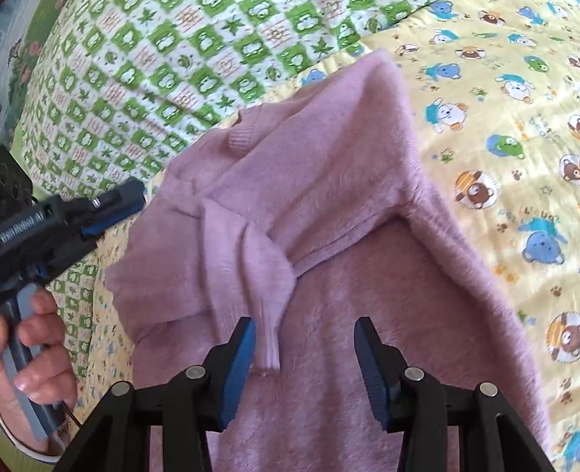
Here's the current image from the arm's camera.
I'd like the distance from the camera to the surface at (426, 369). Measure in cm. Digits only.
11.3
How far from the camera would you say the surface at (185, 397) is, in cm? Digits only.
6.2
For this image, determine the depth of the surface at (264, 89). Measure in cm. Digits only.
34.2
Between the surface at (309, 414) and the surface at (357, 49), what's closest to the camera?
surface at (309, 414)
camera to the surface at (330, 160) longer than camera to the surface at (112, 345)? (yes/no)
no
